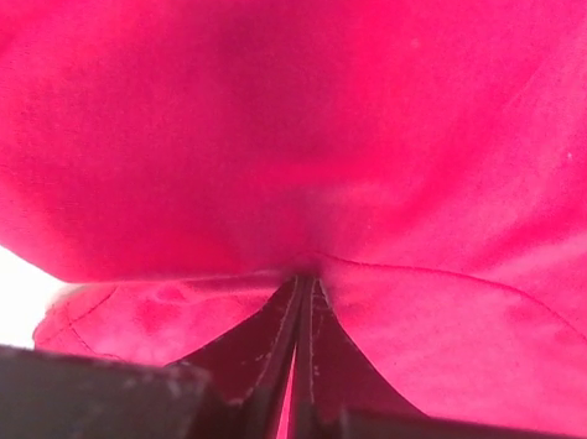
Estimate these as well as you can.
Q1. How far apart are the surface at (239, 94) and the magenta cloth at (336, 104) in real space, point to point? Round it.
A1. 1 inch

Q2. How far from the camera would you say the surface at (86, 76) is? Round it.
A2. 5 inches

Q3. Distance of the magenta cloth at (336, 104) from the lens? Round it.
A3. 5 inches

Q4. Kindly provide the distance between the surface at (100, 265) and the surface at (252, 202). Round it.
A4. 2 inches

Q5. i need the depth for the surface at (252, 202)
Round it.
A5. 5 inches

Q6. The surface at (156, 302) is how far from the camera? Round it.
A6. 6 inches

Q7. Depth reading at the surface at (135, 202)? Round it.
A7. 5 inches

